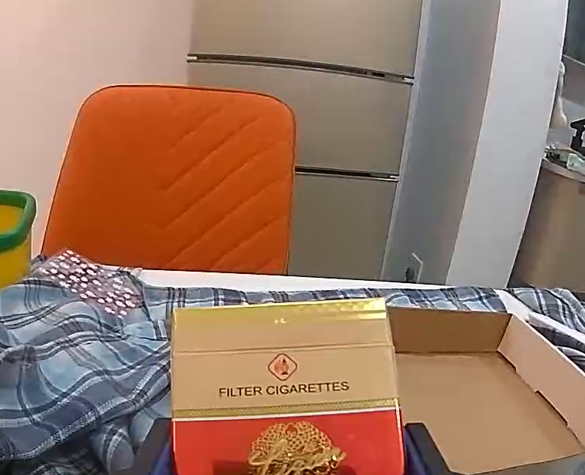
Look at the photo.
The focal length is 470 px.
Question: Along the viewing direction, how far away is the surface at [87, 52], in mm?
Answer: About 1378 millimetres

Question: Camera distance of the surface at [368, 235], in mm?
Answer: About 1193 millimetres

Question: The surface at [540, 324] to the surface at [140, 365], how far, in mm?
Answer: About 386 millimetres

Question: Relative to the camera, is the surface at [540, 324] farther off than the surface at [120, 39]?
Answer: No

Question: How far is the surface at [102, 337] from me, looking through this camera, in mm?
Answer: About 315 millimetres

